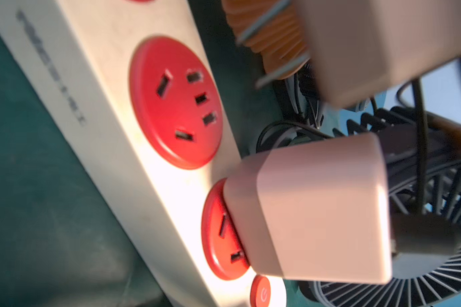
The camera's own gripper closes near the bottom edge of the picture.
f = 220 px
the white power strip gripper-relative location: Left 3 cm; up 9 cm; back 1 cm.
